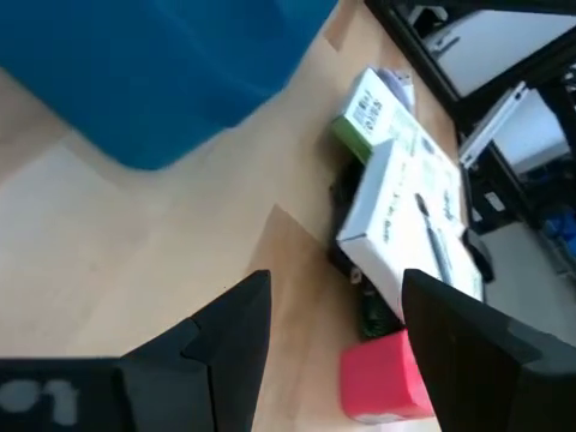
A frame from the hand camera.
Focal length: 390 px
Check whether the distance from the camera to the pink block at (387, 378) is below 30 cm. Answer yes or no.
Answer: yes
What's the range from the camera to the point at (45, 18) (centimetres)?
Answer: 11.5 cm
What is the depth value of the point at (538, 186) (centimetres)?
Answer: 71.1 cm
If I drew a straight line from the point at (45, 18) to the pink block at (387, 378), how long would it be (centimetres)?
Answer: 17.9 cm
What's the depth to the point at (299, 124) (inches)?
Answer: 10.5 in
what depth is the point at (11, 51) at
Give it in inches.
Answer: 5.0 in
